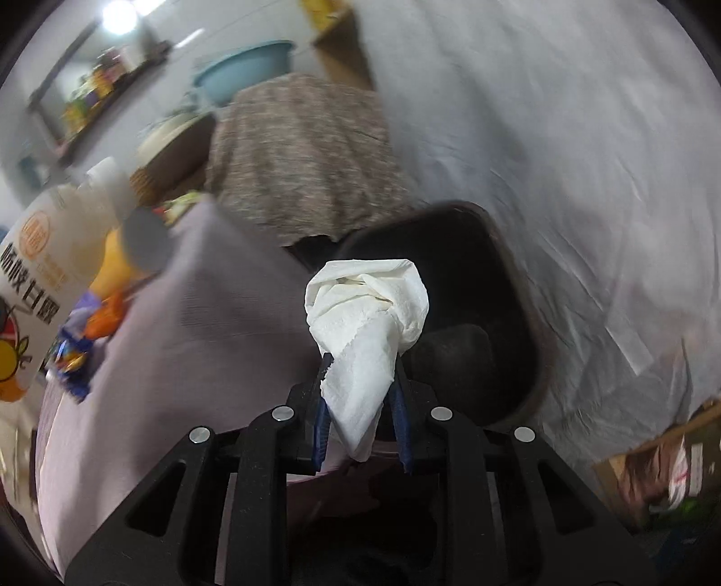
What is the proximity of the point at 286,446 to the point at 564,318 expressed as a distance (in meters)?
0.305

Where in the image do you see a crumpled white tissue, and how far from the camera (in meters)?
[367,329], 0.108 meters

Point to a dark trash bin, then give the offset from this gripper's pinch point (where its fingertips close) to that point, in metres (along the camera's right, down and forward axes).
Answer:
(509, 289), offset (0.152, -0.037, 0.129)

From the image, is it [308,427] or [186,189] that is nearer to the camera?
[308,427]

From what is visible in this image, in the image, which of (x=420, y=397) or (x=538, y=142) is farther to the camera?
(x=538, y=142)

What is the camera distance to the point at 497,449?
63 mm

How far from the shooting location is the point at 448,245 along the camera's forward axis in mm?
373

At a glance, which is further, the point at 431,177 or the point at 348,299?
the point at 431,177

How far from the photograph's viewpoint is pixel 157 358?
0.128 m

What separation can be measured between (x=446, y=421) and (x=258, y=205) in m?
0.802

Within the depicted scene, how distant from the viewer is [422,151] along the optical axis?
457 mm

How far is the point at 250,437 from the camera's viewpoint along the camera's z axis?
0.209ft

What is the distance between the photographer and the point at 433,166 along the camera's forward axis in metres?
0.455

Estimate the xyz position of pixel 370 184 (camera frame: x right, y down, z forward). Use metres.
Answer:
(0.024, -0.320, 0.797)

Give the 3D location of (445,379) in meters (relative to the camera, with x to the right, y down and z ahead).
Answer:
(0.152, 0.164, 0.471)

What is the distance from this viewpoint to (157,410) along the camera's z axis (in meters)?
0.113

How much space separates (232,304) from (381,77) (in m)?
0.506

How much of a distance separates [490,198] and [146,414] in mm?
441

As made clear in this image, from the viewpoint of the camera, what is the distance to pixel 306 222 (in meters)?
0.830
